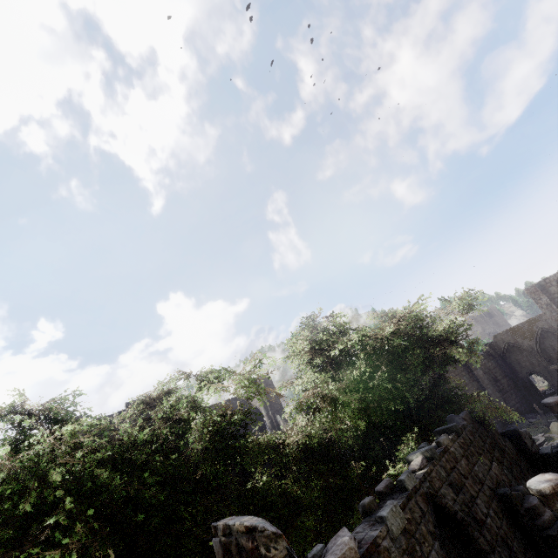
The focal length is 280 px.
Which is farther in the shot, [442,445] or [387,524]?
[442,445]

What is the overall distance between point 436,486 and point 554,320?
133 feet

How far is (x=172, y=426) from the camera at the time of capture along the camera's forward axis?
8.99 metres

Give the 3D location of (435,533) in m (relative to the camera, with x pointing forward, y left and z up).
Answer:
(6.16, -3.46, -5.61)

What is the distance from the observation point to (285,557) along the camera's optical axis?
3715 mm

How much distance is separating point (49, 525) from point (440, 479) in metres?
8.87

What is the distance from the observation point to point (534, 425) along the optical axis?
28734 mm

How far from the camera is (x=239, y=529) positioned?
3996 millimetres

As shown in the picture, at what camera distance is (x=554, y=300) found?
34844mm

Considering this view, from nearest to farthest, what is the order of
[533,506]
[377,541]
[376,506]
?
[377,541] < [376,506] < [533,506]

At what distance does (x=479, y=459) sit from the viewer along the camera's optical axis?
30.9 feet

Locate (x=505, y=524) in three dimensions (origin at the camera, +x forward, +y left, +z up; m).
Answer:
(8.00, -6.49, -7.04)

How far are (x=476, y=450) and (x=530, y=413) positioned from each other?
34.5m

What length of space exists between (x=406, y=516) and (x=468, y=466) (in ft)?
14.3

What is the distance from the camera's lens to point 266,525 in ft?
12.6

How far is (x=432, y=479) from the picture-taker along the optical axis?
730 cm

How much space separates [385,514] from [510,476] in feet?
25.9

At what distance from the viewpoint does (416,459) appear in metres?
7.96

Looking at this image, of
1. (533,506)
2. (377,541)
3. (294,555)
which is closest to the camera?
(294,555)

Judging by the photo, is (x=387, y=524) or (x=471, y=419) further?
(x=471, y=419)

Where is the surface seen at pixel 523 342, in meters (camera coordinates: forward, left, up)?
(35.97, -31.53, -8.15)

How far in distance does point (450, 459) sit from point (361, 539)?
4.78 meters

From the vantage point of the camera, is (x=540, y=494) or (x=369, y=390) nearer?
(x=540, y=494)
